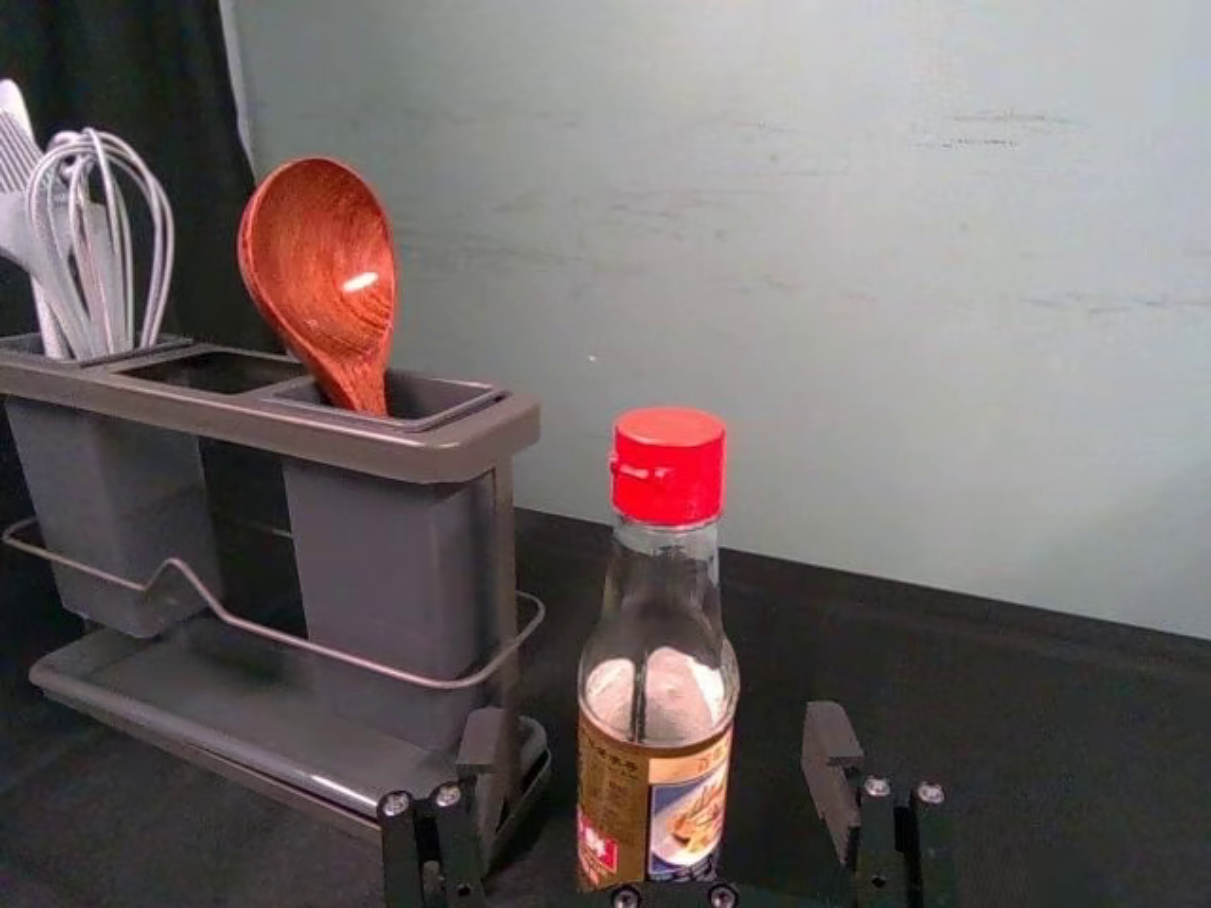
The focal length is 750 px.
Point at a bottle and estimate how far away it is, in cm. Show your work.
Position in the image: (657, 685)
Edges: (585, 647), (731, 647)
Span in the image = 731 - 585 = 146 px
Actual span ≈ 4.2 cm
Distance = focal length * actual span / span in the image = 750 * 4.2 / 146 = 21.6 cm
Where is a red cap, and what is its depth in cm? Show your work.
Position in the image: (666, 464)
Edges: (611, 464), (723, 468)
Span in the image = sqrt((723 - 611)^2 + (468 - 464)^2) = 112 px
Actual span ≈ 2.8 cm
Distance = focal length * actual span / span in the image = 750 * 2.8 / 112 = 18.8 cm
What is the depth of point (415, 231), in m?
0.864
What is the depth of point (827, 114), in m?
0.668
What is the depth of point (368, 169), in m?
0.858
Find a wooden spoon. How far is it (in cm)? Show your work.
Position in the image: (316, 254)
Edges: (316, 159), (316, 379)
Span in the image = 379 - 159 = 220 px
Actual span ≈ 7.3 cm
Distance = focal length * actual span / span in the image = 750 * 7.3 / 220 = 24.9 cm
